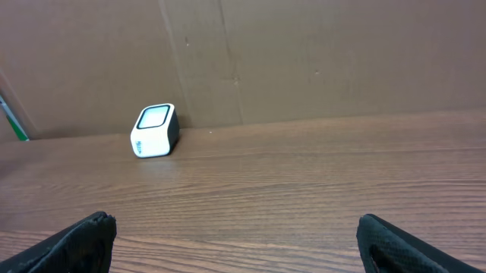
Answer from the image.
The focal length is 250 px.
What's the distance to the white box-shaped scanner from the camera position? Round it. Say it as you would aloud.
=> fifty-five centimetres
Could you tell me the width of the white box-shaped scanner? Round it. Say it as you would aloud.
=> eleven centimetres
